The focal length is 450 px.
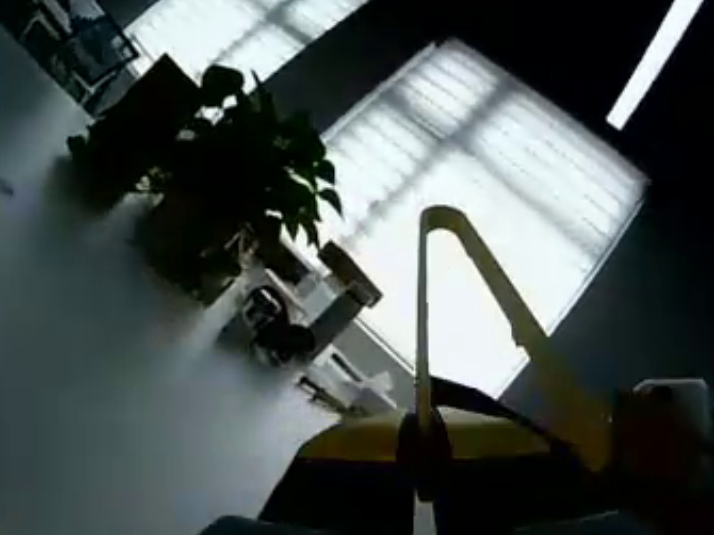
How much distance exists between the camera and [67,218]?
422 mm

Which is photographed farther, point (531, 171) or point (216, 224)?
point (531, 171)

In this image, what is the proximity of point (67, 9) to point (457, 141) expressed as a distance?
277.6 cm

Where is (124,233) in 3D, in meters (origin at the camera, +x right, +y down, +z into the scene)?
(-0.343, -0.039, 0.595)

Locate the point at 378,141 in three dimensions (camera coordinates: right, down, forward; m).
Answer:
(0.118, -0.740, 2.576)

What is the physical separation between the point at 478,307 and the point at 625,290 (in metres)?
0.84

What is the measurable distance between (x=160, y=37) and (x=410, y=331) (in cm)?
294.4

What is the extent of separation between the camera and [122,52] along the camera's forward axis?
225.3 cm

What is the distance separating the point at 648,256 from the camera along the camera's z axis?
7.135 ft

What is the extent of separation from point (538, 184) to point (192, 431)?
247.5 cm

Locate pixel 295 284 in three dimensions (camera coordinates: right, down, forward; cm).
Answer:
(-23.5, 6.7, 169.6)

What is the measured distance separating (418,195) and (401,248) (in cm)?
32.4

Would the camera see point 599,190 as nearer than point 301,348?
No

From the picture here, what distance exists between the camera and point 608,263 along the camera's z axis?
2196mm

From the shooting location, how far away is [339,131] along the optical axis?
8.581 ft

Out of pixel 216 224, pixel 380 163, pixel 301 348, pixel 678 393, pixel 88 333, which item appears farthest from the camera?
pixel 380 163

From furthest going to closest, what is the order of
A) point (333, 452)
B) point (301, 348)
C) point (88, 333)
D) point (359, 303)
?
1. point (359, 303)
2. point (301, 348)
3. point (88, 333)
4. point (333, 452)

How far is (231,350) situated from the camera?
0.63 metres

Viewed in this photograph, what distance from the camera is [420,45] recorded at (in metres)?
2.67

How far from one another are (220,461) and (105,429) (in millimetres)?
114

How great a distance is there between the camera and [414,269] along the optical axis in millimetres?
2382

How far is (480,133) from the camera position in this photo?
252.4cm

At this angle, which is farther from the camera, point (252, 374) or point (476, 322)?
point (476, 322)
